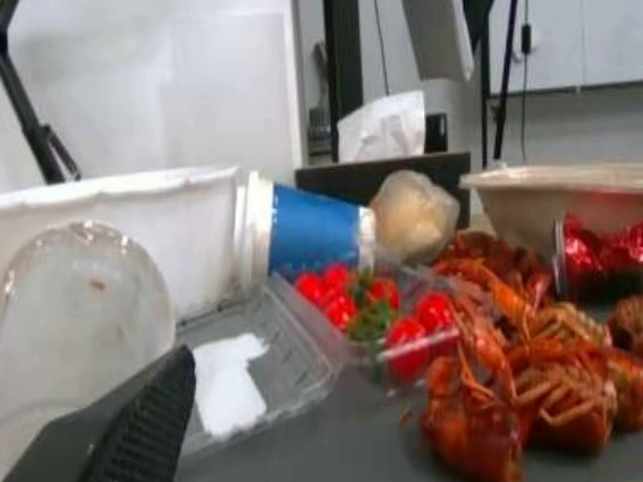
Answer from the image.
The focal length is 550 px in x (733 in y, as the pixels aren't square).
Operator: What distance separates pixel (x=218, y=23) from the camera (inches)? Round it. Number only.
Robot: 30
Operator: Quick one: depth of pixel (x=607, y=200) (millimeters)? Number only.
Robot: 406
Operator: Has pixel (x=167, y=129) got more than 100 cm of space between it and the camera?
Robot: no
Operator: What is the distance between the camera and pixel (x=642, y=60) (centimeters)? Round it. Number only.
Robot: 253
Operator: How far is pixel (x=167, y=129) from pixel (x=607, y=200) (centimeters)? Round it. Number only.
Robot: 58
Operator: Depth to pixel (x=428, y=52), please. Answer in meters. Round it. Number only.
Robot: 1.49
